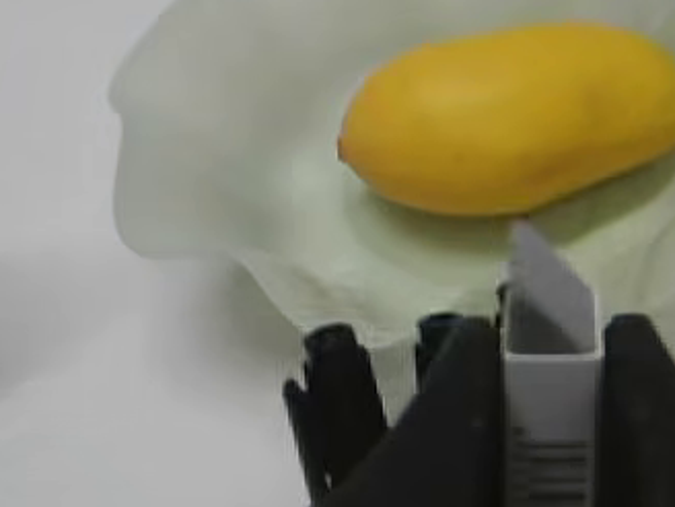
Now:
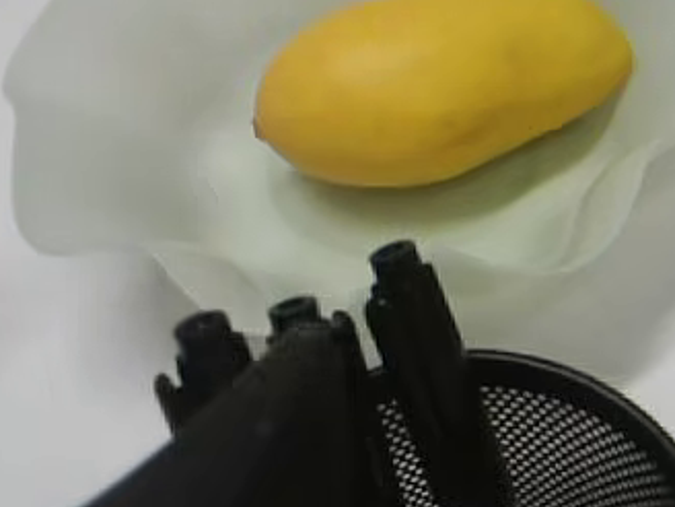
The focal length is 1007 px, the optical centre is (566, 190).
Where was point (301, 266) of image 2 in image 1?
[374, 284]
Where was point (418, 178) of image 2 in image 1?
[491, 210]
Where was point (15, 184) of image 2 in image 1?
[120, 188]
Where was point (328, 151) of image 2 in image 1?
[409, 178]
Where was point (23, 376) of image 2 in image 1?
[107, 370]
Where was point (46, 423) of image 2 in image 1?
[126, 417]
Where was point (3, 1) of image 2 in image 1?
[105, 14]
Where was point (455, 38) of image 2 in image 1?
[538, 79]
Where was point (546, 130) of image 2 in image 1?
[615, 173]
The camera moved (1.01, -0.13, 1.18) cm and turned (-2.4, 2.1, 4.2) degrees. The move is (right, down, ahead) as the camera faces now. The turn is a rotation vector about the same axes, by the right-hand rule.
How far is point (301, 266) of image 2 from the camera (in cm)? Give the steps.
Same point in image 1: (374, 284)
Lens distortion: small
Without the rotation = (374, 284) rotated by (2.4, -2.1, -4.2) degrees = (342, 257)
Parallax in x = 342 - 301 = 41 px
Pixels from centre = 342 - 566 = -224 px
Depth = (focal length × move right - pixels from centre × move ahead) / parallax = (1007 × 1.01 - (-224) × 1.18) / 41 = (1017.07 - (-264.32)) / 41 = 1281.39 / 41 = 31.3 cm
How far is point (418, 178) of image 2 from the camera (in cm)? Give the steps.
Same point in image 1: (491, 210)
Lens distortion: small
Without the rotation = (491, 210) rotated by (2.4, -2.1, -4.2) degrees = (454, 175)
Parallax in x = 454 - 418 = 36 px
Pixels from centre = 454 - 566 = -112 px
Depth = (focal length × move right - pixels from centre × move ahead) / parallax = (1007 × 1.01 - (-112) × 1.18) / 36 = (1017.07 - (-132.16)) / 36 = 1149.23 / 36 = 31.9 cm
